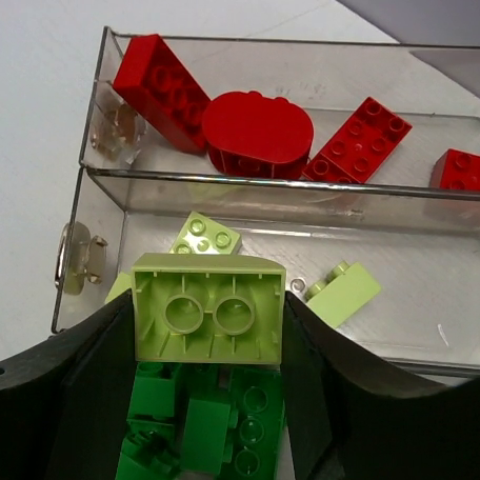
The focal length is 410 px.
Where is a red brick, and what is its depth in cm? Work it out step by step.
Location: (254, 128)
Opposite edges: (203, 131), (312, 138)
Size in the image = √((312 - 203)² + (138 - 131)²) = 109 px
True size ≈ 6.0 cm
Depth = focal length · true size / size in the image = 410 · 6.0 / 109 = 22.6 cm
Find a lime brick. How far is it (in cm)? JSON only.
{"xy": [206, 307], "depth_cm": 14.1}
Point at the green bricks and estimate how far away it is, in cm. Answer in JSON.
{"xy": [196, 428], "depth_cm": 18.6}
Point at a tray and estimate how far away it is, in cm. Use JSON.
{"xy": [332, 59], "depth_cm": 22.0}
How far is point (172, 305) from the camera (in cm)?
13.9
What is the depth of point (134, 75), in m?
0.206
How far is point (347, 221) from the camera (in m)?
0.238
